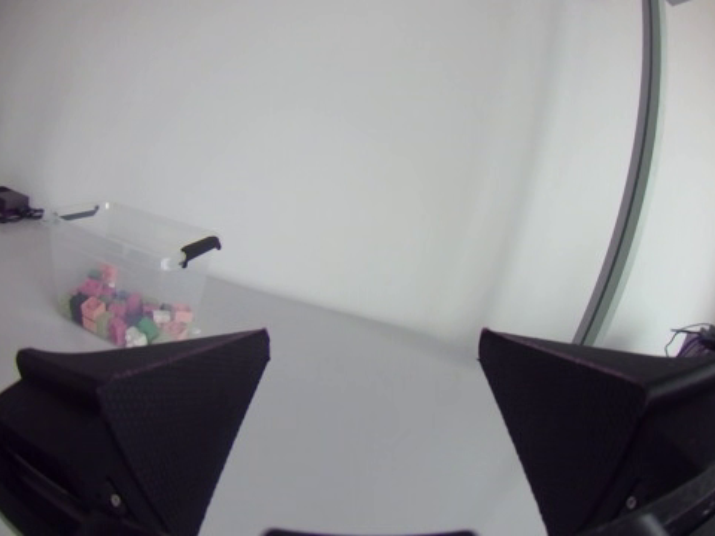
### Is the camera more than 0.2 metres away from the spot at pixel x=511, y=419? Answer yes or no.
no

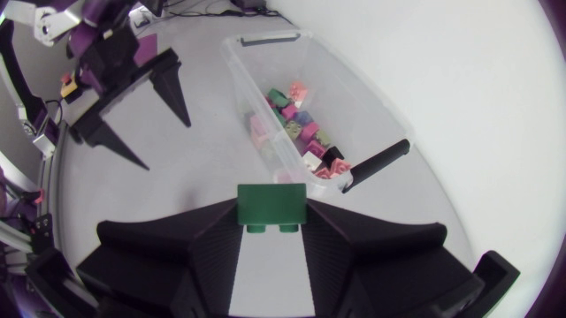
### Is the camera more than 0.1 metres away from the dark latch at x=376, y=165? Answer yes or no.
yes

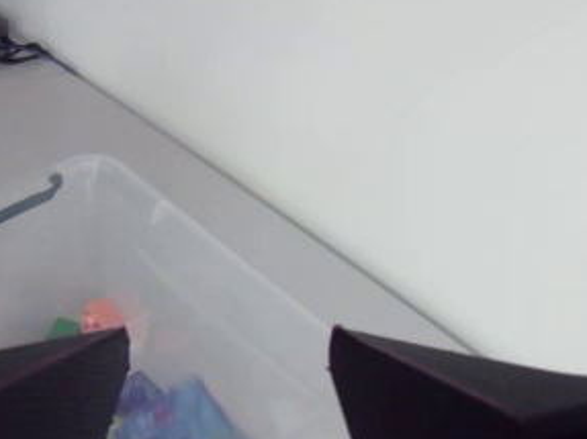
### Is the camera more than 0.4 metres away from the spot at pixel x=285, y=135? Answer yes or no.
yes

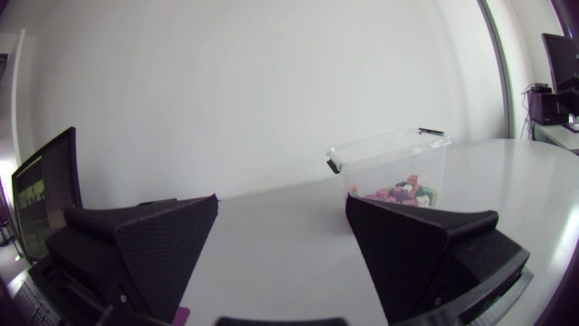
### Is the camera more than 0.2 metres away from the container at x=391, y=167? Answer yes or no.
yes

